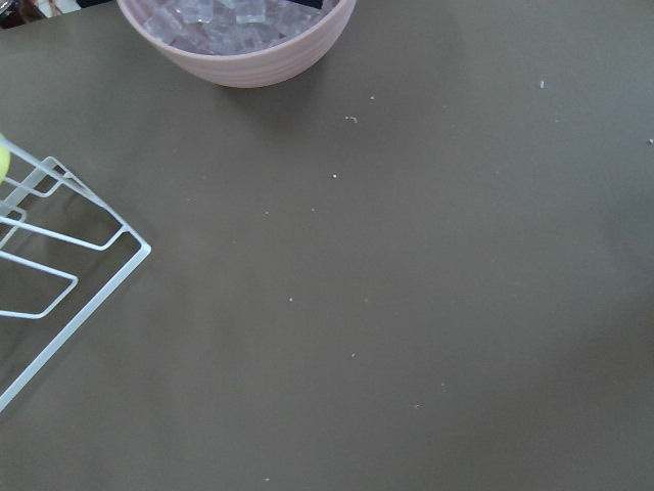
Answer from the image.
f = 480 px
camera proximity the point at [43, 255] vs the point at [239, 65]	The point at [239, 65].
the point at [545, 395] range from camera	34.9 centimeters.
the point at [50, 423] distance to camera	37.5 centimeters.
the point at [50, 423] / the point at [340, 281] distance	25.6 centimeters.
the point at [246, 163] distance from lens	41.6 centimeters.
